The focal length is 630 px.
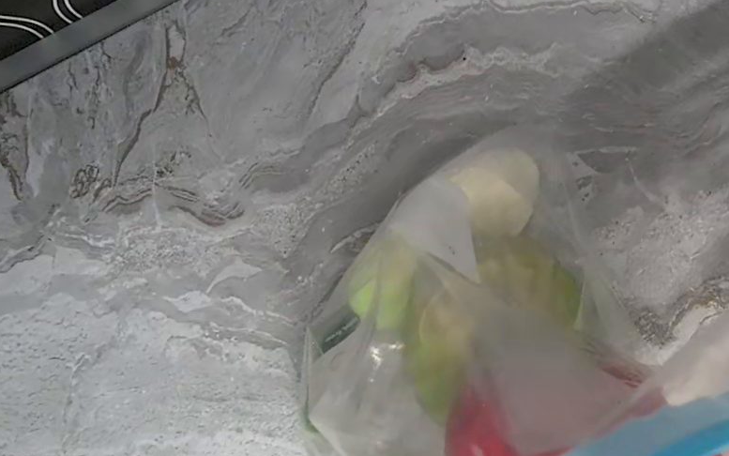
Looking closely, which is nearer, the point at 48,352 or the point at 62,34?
the point at 48,352

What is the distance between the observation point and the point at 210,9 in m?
0.485

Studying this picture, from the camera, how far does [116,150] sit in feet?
1.595

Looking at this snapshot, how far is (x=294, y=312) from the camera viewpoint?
1.383 feet

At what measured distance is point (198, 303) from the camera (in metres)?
0.444

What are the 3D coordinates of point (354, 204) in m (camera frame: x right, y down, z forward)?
(-0.002, -0.014, 0.423)

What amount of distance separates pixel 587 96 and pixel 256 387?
0.889ft

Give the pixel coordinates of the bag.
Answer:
(540,364)

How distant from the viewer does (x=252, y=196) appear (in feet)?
1.465

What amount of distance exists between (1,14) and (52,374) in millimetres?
240

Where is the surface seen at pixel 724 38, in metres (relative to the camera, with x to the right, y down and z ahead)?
(0.227, -0.114, 0.362)

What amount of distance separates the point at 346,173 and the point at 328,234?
39 mm

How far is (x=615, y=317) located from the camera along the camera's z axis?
13.81 inches

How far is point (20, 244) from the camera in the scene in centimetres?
49.5

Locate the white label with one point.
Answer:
(434,223)

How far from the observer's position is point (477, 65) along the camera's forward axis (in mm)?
413

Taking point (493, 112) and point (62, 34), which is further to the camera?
point (62, 34)

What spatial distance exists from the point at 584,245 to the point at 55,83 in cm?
38.3
